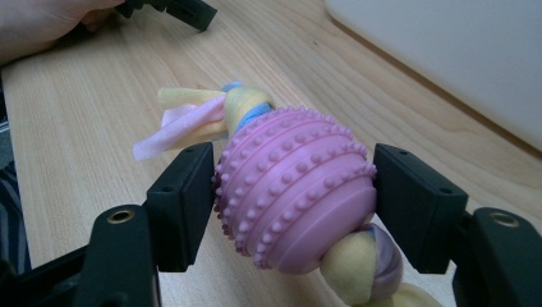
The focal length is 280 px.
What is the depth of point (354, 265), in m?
0.075
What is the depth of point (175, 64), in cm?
24.1
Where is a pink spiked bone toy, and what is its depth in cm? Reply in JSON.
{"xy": [295, 201], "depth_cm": 7.6}
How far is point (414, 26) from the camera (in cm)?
18.4
